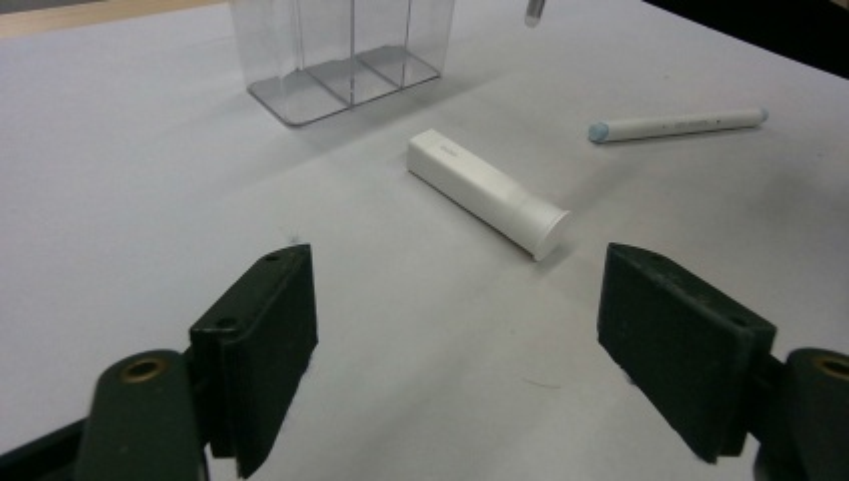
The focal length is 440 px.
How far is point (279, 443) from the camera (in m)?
0.141
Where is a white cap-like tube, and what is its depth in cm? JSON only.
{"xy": [489, 191], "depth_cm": 20.6}
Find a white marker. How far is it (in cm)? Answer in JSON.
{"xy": [675, 125], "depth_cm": 29.0}
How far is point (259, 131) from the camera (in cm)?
25.1
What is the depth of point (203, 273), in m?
0.181
